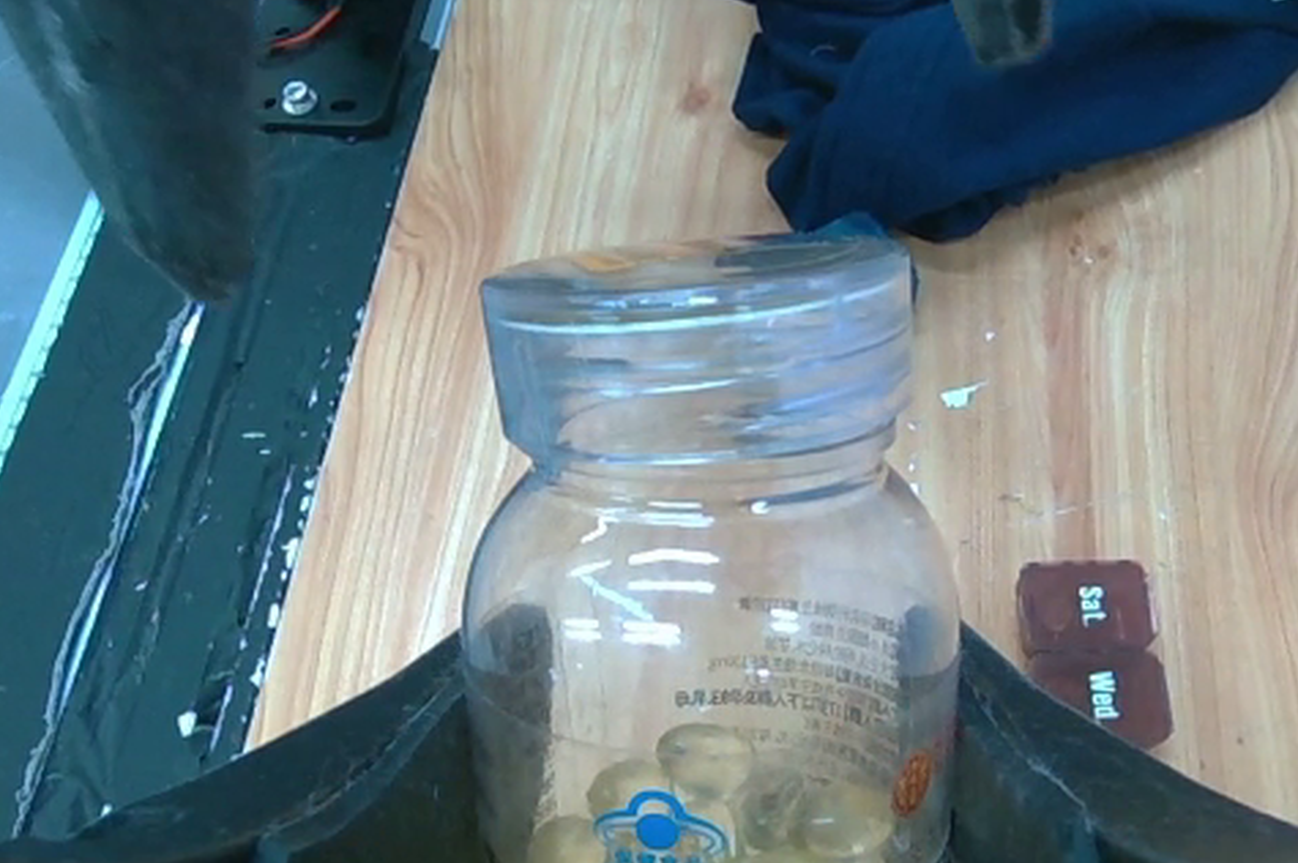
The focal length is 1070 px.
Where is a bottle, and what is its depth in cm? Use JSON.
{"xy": [714, 626], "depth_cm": 8.7}
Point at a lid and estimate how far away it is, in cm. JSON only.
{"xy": [733, 348], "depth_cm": 8.3}
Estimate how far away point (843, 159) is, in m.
0.38
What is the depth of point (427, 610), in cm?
35.7
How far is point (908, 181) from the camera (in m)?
0.38
